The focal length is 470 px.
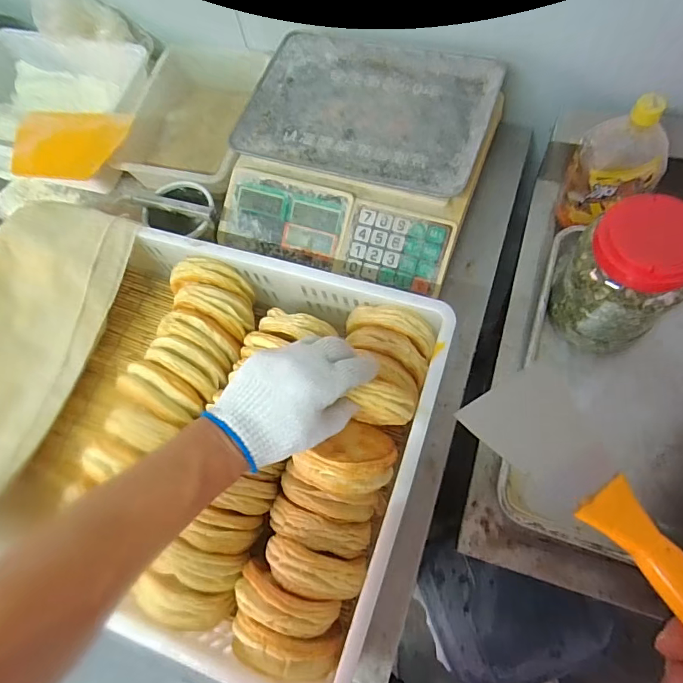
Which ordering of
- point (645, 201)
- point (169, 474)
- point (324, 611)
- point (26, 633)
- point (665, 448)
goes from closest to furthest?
point (26, 633), point (169, 474), point (324, 611), point (645, 201), point (665, 448)

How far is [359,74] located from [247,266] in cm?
35.7

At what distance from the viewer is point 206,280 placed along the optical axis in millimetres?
606

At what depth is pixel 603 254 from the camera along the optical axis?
52.5 cm

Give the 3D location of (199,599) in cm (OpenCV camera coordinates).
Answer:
(-13.9, 25.3, 46.2)

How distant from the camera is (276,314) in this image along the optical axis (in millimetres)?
576

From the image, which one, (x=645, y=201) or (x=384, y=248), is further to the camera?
(x=384, y=248)

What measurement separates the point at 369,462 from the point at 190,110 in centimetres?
76.2

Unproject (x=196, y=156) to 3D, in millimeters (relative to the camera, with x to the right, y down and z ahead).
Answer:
(-256, -327, 831)

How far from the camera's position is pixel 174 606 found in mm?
449

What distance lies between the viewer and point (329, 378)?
404 mm

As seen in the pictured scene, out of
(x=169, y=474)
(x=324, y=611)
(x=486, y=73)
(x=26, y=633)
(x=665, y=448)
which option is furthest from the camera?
(x=486, y=73)

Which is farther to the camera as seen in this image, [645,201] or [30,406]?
[30,406]

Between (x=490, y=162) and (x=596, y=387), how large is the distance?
379 mm

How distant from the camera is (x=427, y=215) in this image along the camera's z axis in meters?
0.631

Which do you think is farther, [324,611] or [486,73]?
[486,73]

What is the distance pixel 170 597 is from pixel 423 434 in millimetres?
293

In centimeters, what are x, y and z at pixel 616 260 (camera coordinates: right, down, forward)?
(29.9, -8.8, 51.4)

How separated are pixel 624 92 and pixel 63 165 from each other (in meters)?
0.866

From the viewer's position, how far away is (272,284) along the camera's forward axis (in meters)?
0.623

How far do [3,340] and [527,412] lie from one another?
0.699 meters

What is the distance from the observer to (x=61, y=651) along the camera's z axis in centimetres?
27.9

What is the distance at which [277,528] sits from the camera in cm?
48.7
